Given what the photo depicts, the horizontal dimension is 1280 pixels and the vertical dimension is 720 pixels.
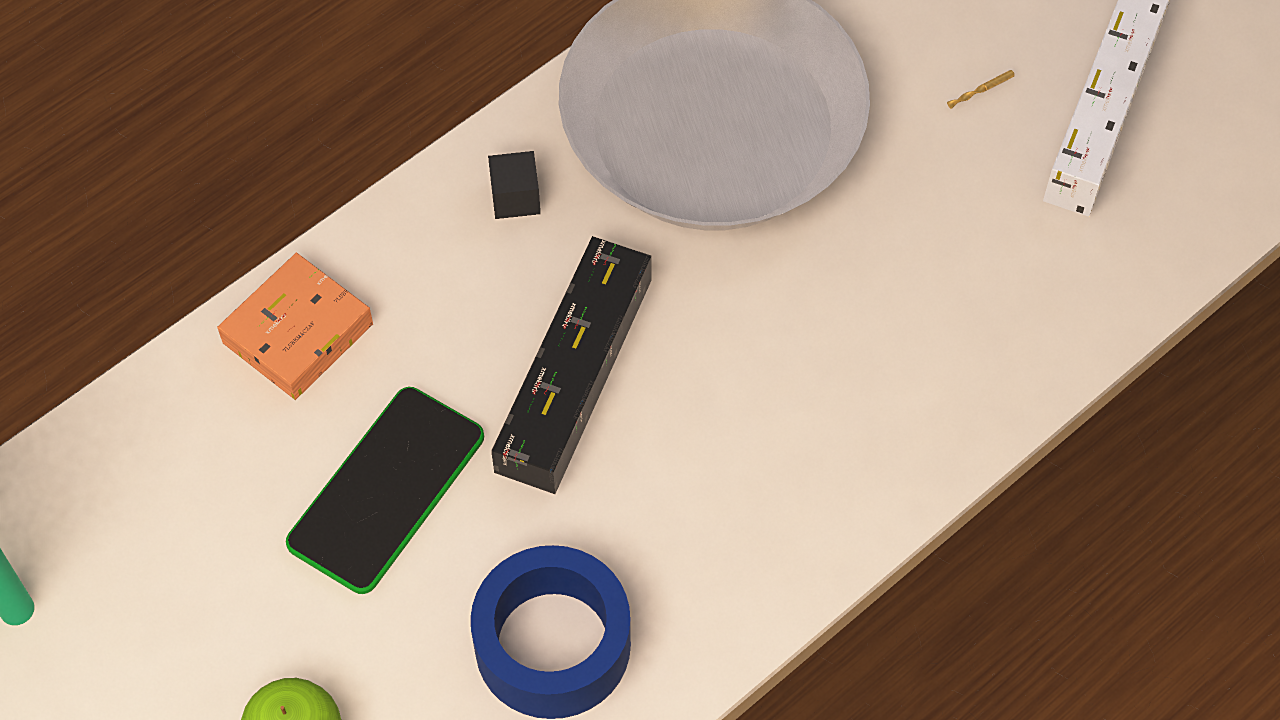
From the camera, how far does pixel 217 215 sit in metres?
2.678

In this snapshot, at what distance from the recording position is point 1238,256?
1706mm

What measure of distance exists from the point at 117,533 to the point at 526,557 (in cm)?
30.1

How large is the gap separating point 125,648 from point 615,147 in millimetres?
535

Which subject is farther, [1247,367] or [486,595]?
[1247,367]

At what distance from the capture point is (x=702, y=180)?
1.735 metres

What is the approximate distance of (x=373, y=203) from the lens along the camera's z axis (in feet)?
5.678

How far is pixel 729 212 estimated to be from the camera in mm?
1721

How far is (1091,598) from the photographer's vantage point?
2439 millimetres

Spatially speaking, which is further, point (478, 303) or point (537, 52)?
point (537, 52)

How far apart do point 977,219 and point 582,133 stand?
0.312 metres

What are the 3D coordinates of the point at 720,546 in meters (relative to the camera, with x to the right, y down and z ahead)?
(0.057, 0.132, 1.591)

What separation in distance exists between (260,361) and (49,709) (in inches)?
11.37

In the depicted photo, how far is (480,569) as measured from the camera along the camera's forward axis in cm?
158.3

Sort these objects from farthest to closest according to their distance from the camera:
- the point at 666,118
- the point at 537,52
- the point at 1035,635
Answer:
the point at 537,52 → the point at 1035,635 → the point at 666,118

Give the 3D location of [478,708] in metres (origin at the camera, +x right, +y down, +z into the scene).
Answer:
(-0.111, 0.239, 1.533)

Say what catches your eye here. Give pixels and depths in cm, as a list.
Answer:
- cube (514, 184): 169.7 cm

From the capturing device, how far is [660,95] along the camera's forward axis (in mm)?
1774
